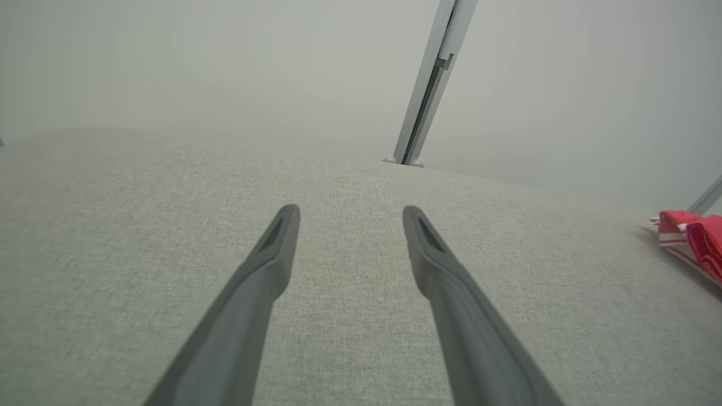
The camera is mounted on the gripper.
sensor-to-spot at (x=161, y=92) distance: 0.596 metres
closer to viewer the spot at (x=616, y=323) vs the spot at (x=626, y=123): the spot at (x=616, y=323)
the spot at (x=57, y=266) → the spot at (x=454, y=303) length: 0.248 metres
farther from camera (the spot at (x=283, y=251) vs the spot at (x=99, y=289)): the spot at (x=99, y=289)
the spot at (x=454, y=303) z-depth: 0.067 metres
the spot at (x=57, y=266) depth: 0.173 metres
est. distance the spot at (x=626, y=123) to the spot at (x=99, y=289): 1.057 metres
